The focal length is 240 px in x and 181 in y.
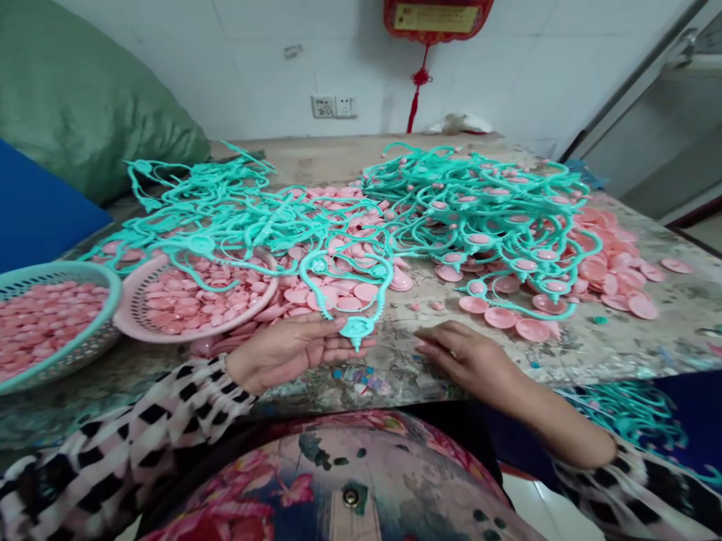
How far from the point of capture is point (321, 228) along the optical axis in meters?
0.434

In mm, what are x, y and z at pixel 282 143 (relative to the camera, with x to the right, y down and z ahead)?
(-332, -708, 977)

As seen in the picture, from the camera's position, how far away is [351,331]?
0.882ft

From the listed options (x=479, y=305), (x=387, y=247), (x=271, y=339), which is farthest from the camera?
(x=387, y=247)

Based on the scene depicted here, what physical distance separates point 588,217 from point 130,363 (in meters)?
0.908

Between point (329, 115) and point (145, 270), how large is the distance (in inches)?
39.70

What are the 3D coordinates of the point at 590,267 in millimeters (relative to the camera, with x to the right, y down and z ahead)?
(383, -6, 408)

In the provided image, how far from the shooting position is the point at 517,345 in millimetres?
362

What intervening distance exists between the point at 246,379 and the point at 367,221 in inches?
16.96

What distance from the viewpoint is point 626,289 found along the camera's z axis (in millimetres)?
425

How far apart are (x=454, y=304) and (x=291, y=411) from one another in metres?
0.313

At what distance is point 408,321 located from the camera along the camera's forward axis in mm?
386

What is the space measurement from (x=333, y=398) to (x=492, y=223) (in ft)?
1.417

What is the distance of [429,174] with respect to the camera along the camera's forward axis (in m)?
0.515

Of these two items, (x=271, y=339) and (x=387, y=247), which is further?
(x=387, y=247)

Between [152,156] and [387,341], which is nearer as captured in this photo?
[387,341]

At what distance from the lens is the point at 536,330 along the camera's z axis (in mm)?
370

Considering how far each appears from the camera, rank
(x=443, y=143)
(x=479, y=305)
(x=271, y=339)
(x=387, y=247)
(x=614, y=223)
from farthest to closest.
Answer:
(x=443, y=143)
(x=614, y=223)
(x=387, y=247)
(x=479, y=305)
(x=271, y=339)

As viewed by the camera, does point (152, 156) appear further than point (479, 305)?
Yes

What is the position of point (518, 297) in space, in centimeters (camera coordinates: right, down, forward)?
(27.4, 6.3, 42.2)

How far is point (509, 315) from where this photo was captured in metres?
0.386

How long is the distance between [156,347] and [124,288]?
0.426 feet

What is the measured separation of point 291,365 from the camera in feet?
0.779
